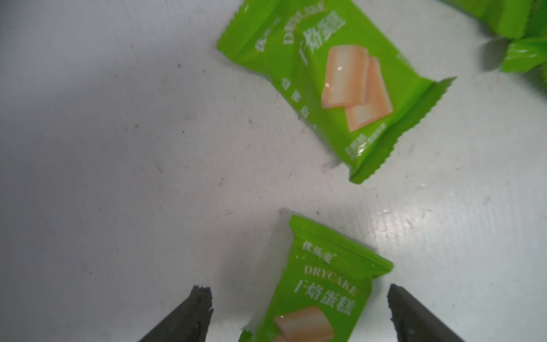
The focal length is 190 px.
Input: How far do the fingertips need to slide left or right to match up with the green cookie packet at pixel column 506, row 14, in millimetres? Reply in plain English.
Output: Laterally, the green cookie packet at pixel column 506, row 14 lies away from the gripper tips by 96 mm to the right.
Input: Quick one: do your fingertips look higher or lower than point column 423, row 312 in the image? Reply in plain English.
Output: The fingertips are higher in the image.
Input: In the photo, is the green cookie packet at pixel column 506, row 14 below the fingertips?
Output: No.
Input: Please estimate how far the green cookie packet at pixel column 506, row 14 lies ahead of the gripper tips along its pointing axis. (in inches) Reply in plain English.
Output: The remaining forward travel before the fingers are even with the green cookie packet at pixel column 506, row 14 is 1.7 in.
